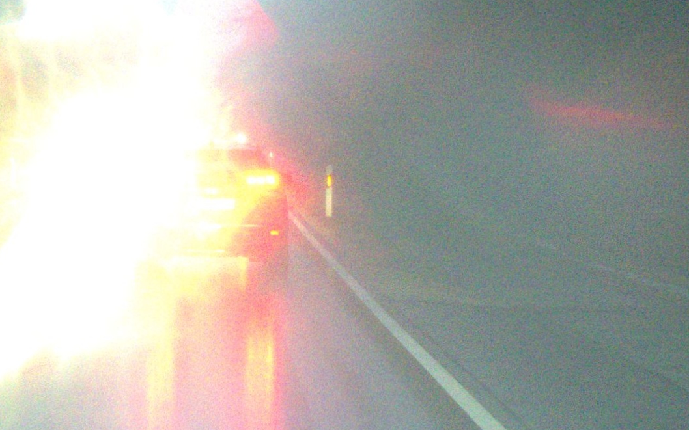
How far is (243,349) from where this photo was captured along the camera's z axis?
24.0 m

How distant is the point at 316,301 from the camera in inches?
946

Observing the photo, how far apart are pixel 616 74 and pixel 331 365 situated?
31.6m

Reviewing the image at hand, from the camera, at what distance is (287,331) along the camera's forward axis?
2412 centimetres

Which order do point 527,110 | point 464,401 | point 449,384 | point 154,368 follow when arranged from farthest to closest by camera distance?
point 527,110 → point 154,368 → point 449,384 → point 464,401

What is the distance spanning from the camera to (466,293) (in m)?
23.7

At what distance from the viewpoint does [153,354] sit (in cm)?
2383

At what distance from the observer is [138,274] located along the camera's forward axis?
24002 mm

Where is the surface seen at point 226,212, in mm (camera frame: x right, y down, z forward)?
(-1260, -28, 23952)

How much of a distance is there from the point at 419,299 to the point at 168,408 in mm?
2933

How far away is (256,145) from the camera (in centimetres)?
2397

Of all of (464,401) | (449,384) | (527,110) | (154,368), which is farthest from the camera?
(527,110)

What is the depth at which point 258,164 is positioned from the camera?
24097mm

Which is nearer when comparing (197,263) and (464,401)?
(464,401)

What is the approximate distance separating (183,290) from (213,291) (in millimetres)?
327

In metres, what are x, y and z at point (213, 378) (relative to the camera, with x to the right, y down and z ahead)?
(-1.40, 1.75, 23.95)

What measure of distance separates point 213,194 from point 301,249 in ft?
3.66

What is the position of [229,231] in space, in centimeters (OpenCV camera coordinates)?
(-124, 18, 2394)

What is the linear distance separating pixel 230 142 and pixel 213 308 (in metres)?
1.81

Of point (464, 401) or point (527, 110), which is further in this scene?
point (527, 110)

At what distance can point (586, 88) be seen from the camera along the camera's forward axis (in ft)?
179

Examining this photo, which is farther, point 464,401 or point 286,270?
point 286,270

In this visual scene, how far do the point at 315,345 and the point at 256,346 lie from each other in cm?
64
